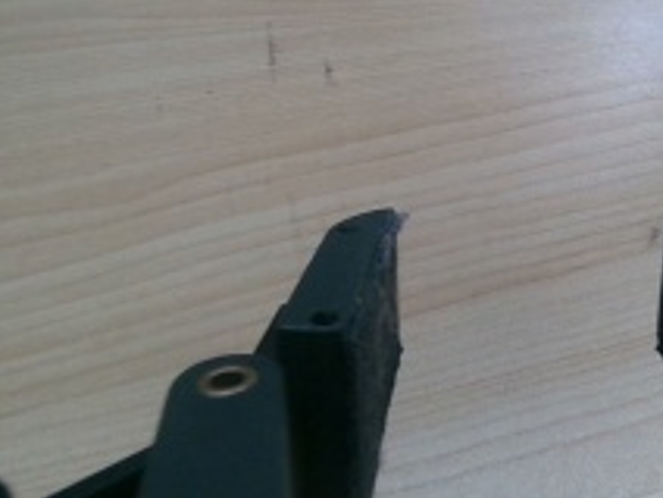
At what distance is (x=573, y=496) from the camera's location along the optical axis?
15.7cm

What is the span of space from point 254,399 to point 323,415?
0.011m

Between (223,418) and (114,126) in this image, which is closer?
(223,418)

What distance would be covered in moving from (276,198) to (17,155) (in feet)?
0.309

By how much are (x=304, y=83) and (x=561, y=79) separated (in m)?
0.099

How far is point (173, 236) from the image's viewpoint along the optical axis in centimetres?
22.4

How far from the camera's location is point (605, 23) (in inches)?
10.61

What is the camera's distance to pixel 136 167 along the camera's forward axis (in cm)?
24.5

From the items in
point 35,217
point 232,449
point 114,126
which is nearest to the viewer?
point 232,449

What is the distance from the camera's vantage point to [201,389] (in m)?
0.072

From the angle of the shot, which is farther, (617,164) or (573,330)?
(617,164)

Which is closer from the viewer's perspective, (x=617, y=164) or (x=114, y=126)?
(x=617, y=164)

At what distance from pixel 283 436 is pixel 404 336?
12.9 centimetres

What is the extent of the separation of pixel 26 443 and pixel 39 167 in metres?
0.102

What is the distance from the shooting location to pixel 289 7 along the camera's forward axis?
29.8cm

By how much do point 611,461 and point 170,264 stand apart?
138mm

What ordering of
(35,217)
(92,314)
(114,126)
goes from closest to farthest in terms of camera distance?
(92,314) → (35,217) → (114,126)

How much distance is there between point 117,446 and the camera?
18.2 centimetres

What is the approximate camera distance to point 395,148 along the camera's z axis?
0.236 metres

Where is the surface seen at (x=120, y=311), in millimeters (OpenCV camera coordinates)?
(-58, 18, 208)

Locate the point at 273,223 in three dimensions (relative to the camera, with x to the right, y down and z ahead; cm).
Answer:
(-1.7, -0.8, 22.2)

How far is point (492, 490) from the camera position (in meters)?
0.161

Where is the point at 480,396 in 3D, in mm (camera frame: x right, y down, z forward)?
(39, 39, 176)
